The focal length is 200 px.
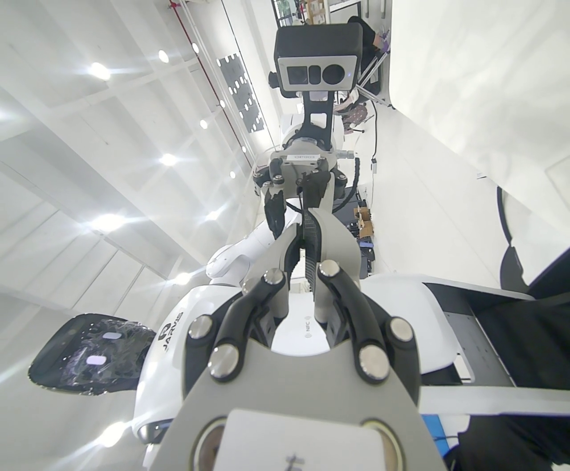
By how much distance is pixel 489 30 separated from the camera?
0.229m

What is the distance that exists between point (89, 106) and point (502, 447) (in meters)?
6.178

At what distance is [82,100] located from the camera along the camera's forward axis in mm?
3600

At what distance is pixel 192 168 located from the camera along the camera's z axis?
17.943ft

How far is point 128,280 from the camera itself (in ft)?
14.156

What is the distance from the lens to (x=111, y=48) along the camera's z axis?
4.074 metres

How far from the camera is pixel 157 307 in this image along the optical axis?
15.448 feet

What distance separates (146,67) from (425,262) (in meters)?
6.898

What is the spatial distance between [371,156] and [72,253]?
19.184 feet

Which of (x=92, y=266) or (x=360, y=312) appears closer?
(x=360, y=312)

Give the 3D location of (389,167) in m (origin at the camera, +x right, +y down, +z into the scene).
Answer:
(1.254, -0.757, 2.842)

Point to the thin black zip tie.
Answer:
(302, 196)

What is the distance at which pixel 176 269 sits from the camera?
16.574 ft

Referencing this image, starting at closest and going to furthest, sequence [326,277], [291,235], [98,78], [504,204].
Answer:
[326,277] < [291,235] < [504,204] < [98,78]

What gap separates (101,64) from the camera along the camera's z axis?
3.933m

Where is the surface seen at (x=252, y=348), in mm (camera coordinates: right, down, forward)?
(-16, 40, 63)

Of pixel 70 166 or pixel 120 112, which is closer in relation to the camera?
pixel 70 166

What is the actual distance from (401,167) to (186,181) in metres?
5.181
